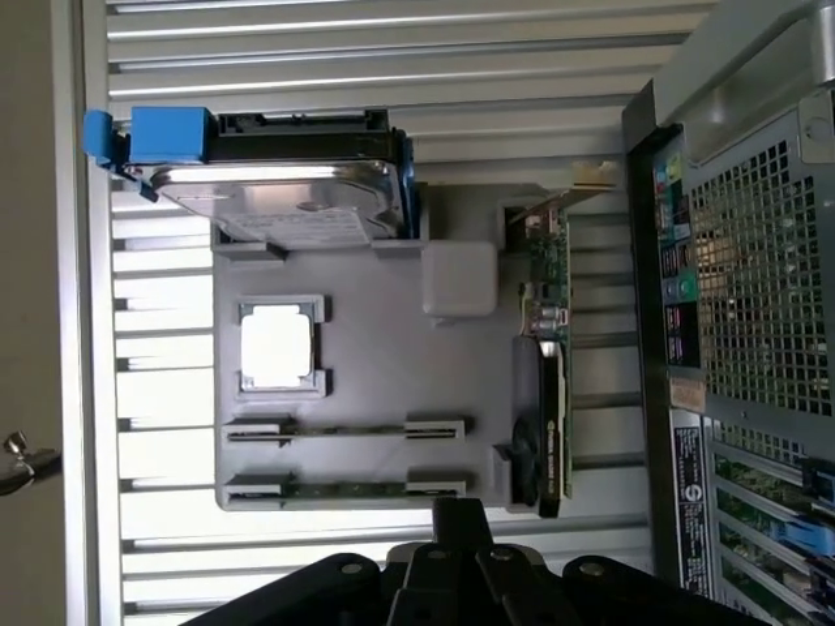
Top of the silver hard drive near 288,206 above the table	156 millimeters
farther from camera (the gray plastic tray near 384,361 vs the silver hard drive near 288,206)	the gray plastic tray
